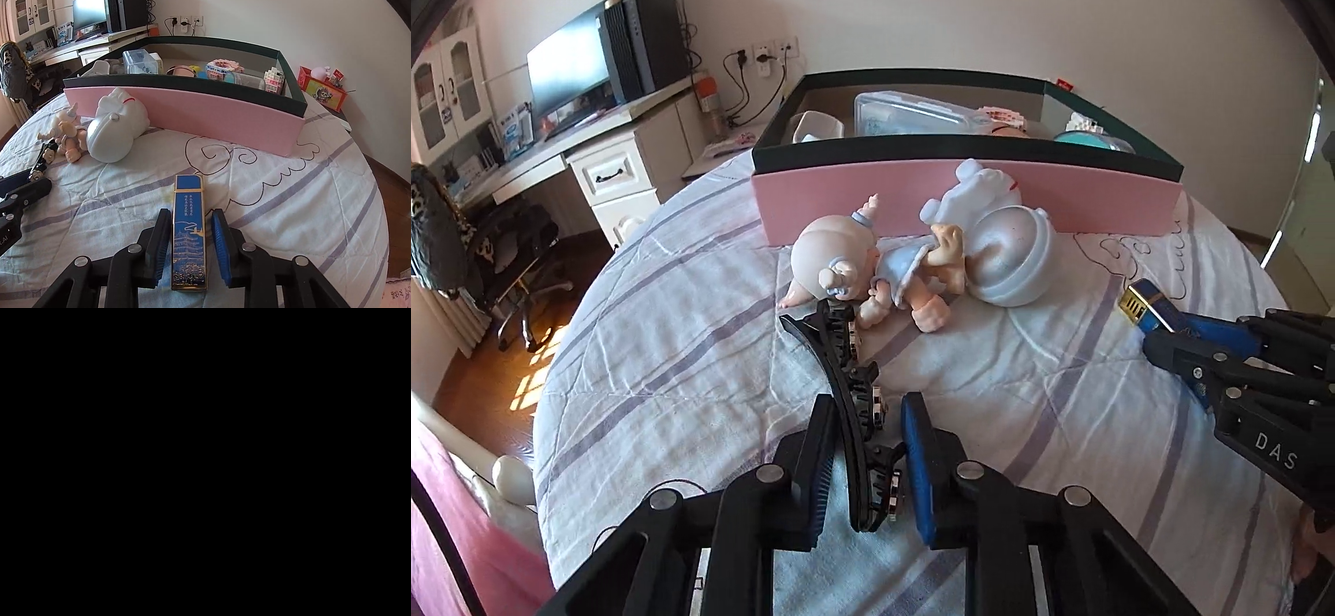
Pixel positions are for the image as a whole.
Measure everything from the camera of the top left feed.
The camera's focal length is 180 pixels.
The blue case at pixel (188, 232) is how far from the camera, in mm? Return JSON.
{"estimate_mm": 101}
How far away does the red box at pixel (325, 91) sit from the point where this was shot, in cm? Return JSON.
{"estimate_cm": 80.5}
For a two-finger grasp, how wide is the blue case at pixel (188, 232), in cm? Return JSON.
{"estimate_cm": 1.9}
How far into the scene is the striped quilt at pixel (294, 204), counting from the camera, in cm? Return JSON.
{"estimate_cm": 12.2}
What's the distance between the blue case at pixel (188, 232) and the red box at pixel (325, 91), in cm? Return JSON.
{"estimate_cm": 122.2}
